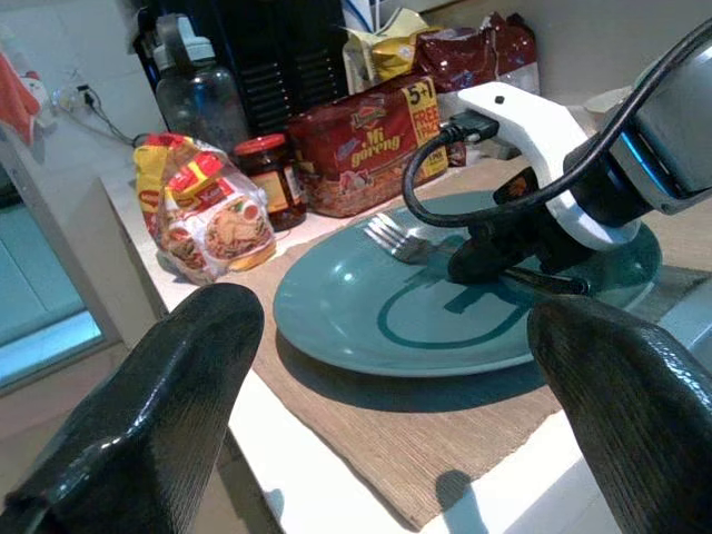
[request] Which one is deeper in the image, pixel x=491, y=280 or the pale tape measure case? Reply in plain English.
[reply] I can't answer that: there isn't a pale tape measure case in the photo.
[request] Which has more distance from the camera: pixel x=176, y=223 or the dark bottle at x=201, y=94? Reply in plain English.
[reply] The dark bottle at x=201, y=94, I'd say.
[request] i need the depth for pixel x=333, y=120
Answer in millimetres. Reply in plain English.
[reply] I'd say 471 mm.
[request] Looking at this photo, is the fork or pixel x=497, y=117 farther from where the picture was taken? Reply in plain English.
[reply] The fork.
